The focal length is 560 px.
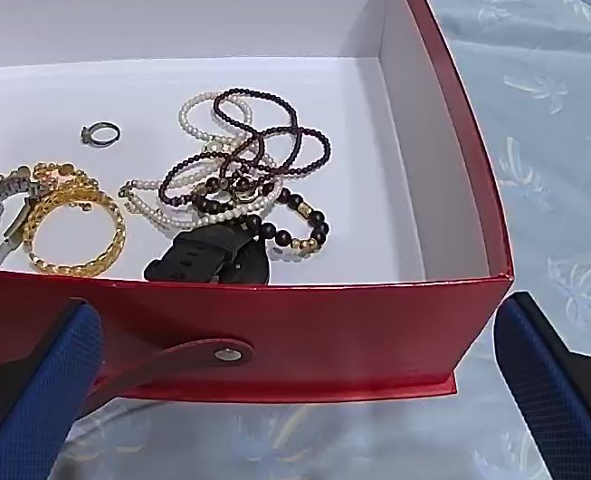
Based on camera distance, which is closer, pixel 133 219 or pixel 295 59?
pixel 133 219

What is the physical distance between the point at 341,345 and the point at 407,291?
0.139 ft

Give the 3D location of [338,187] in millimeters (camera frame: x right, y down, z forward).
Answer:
(24, -29, 312)

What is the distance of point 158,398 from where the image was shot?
0.784 ft

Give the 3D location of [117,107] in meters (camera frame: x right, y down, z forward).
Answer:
(-0.118, -0.085, 0.349)

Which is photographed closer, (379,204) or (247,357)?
(247,357)

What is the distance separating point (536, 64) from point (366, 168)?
0.601ft

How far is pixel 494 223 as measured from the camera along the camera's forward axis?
0.19 m

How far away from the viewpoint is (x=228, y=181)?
299mm

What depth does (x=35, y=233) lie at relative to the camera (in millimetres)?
285

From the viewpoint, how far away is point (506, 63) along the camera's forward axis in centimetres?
38.8

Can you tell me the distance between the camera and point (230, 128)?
33.8 centimetres

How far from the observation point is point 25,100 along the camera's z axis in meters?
0.35

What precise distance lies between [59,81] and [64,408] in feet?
1.09

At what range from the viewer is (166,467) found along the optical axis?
8.67 inches

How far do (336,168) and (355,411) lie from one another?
0.14 metres

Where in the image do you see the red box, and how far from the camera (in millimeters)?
(153,347), 202 millimeters
